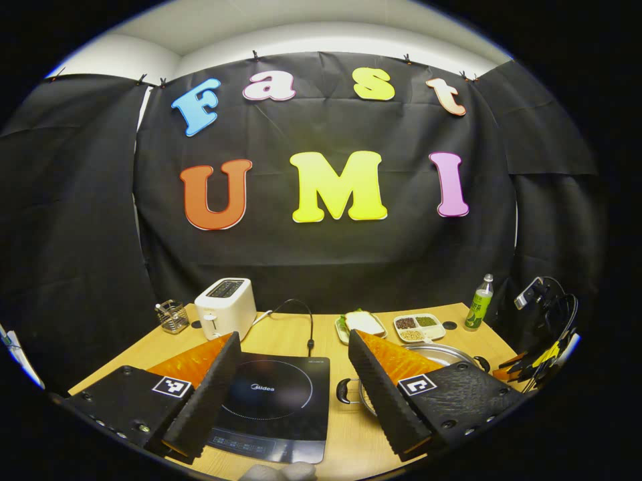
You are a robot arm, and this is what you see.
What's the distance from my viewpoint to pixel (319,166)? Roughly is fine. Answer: about 730 mm
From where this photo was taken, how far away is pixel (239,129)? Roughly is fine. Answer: about 692 mm
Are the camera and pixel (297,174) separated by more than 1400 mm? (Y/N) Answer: N
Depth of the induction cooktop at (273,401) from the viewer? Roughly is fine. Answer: about 270 mm
